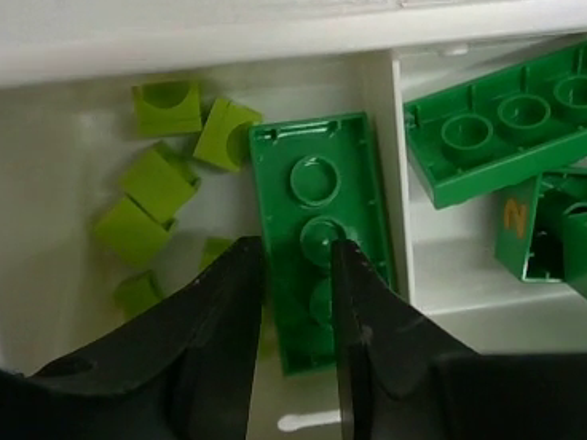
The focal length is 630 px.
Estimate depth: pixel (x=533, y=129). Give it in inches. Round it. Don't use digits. Six inches.
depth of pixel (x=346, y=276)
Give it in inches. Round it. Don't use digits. Five inches.
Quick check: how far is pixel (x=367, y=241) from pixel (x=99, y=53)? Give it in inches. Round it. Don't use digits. Three inches.
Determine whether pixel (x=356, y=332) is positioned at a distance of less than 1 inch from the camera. No.
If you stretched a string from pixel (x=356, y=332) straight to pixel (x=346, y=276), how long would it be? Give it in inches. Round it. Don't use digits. One inch.
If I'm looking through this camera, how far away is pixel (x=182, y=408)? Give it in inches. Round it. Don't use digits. Three inches.
